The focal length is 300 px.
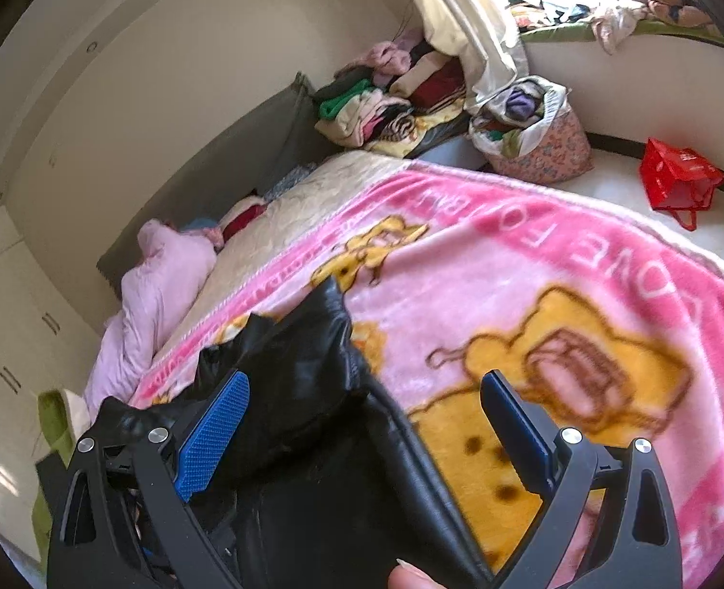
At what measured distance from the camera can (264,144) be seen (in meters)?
1.718

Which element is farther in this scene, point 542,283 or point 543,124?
point 543,124

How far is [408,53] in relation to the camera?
1224 mm

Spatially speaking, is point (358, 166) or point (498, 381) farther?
point (358, 166)

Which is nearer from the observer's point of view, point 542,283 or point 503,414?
point 503,414

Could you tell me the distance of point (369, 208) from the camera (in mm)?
631

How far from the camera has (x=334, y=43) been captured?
1.652 metres

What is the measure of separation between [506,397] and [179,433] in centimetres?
10.6

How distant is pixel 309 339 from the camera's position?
0.322 meters

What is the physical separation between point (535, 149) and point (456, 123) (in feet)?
1.633

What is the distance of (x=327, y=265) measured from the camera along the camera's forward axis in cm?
53.6

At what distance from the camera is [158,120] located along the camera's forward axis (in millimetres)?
1546

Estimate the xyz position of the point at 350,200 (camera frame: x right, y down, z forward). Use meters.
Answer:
(-0.031, -0.246, 0.750)

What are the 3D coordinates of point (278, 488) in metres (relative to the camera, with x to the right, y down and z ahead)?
(-0.079, 0.183, 0.227)

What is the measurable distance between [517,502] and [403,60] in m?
1.785

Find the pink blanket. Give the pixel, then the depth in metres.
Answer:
[511,275], 0.270 metres

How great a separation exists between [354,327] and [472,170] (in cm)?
143.3

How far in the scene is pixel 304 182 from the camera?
1.489 meters
